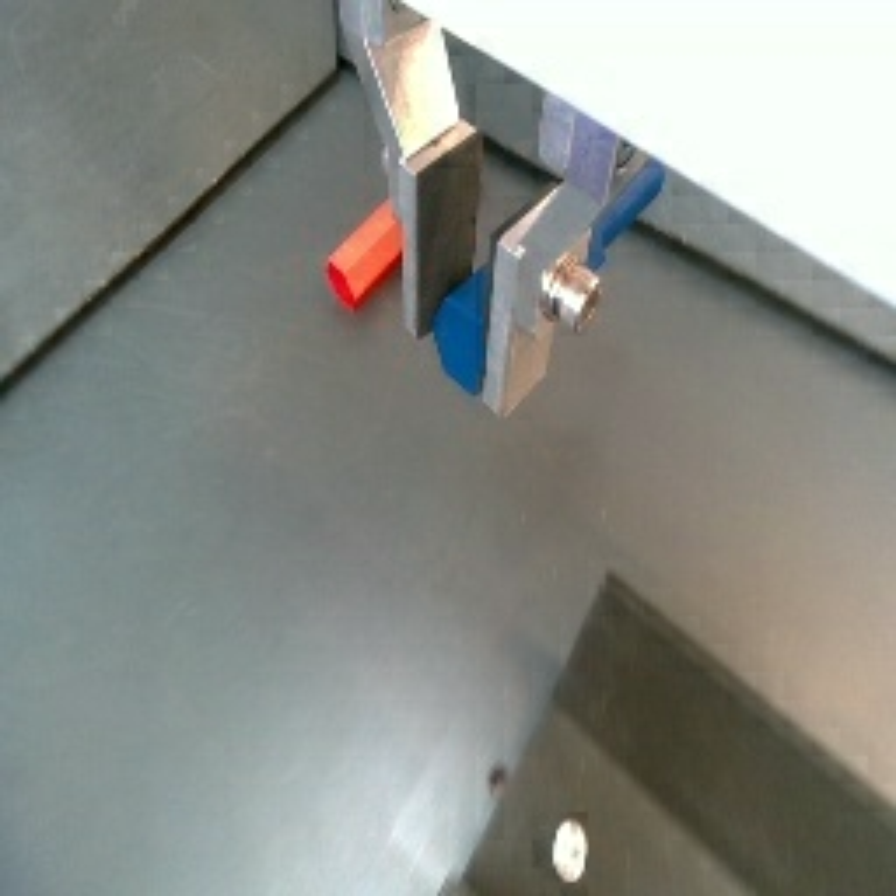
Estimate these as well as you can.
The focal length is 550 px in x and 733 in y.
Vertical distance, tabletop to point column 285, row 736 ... 0.0 centimeters
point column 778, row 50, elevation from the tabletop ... 16.5 centimeters
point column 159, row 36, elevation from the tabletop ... 5.3 centimeters
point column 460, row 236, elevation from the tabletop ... 9.9 centimeters
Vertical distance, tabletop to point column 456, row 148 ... 11.5 centimeters
